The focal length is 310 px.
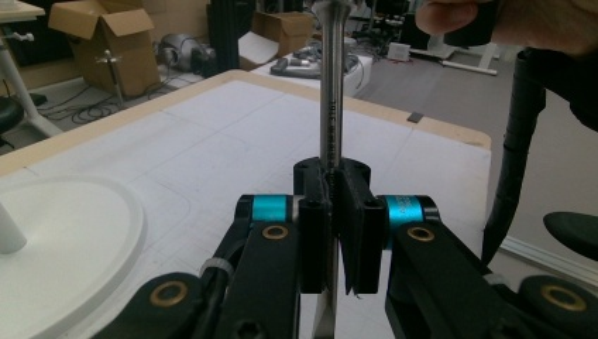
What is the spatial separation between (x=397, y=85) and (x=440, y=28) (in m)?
2.51

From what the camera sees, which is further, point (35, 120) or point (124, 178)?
point (35, 120)

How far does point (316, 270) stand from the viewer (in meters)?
0.08

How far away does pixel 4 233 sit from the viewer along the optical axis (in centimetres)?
25.2

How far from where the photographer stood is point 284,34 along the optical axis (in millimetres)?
2452

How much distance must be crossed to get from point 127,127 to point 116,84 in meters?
1.73

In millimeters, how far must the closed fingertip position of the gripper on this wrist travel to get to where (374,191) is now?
270

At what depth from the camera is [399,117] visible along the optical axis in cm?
56.5

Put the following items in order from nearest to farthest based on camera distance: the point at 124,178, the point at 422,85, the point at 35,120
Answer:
the point at 124,178, the point at 35,120, the point at 422,85

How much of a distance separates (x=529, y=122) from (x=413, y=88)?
2425mm

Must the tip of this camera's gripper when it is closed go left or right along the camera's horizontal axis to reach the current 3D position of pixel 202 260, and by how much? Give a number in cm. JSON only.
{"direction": "left", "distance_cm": 9.7}

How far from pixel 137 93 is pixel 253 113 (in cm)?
189.3

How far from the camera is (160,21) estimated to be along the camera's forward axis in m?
2.66

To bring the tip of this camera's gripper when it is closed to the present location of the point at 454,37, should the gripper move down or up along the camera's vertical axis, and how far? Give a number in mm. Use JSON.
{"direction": "up", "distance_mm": 78}

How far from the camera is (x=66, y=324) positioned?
0.22 meters

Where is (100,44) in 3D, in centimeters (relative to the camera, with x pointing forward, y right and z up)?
(187.5, -122.6, 77.2)

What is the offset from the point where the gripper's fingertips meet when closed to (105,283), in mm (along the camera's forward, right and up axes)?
(129, -164, -83)

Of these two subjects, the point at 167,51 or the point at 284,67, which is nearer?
the point at 284,67

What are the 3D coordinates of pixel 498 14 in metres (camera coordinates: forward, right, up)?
(0.157, 0.103, 0.080)

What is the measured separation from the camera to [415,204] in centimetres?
7.9

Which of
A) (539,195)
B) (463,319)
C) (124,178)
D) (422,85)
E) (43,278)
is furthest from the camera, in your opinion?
(422,85)

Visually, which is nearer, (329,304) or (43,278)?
(329,304)

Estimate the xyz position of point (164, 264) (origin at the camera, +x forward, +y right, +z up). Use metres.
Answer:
(0.271, -0.120, -0.085)

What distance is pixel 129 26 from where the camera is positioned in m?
1.83

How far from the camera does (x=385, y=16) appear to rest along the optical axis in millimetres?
3570

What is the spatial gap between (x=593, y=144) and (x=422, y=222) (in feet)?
7.71

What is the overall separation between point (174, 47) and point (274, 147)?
2.25 metres
